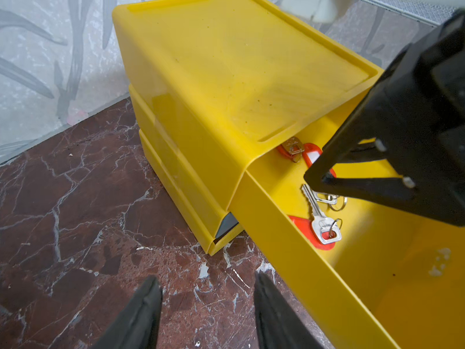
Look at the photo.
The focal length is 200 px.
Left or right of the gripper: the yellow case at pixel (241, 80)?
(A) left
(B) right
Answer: (B)
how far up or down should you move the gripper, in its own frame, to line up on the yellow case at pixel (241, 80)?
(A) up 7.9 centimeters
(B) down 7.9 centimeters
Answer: (A)
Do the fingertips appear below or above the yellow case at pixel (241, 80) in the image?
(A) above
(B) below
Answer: (B)
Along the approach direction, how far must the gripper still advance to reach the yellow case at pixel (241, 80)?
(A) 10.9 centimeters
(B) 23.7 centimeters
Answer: (A)
